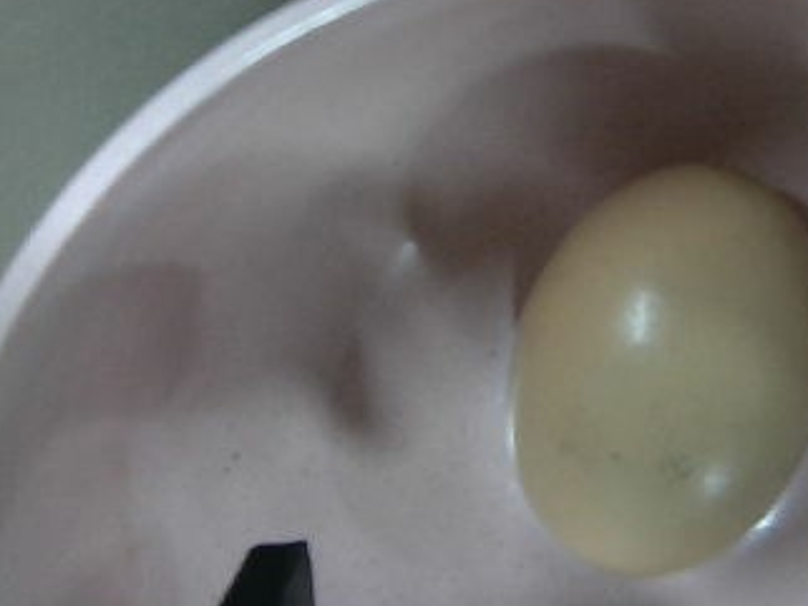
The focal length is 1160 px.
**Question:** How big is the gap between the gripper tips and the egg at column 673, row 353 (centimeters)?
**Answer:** 3.4

